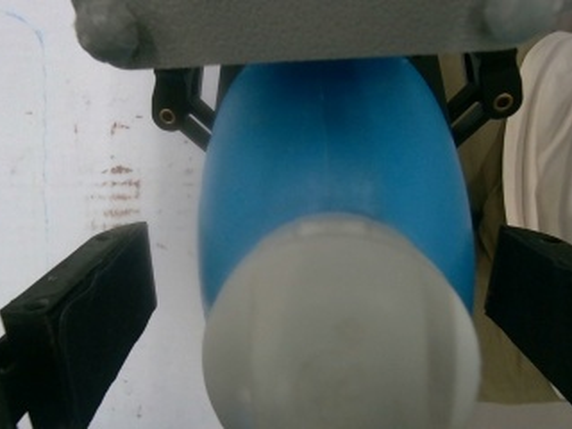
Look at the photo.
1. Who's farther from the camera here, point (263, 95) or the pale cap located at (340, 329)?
point (263, 95)
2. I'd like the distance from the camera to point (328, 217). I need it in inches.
2.8 in
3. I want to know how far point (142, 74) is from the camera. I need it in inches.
11.6 in
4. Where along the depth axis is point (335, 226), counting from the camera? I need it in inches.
2.7 in
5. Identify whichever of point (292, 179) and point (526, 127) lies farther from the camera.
point (526, 127)
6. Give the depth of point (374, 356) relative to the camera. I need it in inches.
2.4 in
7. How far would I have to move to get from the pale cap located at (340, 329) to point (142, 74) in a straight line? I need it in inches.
11.4 in
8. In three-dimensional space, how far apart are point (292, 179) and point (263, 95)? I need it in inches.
0.8 in
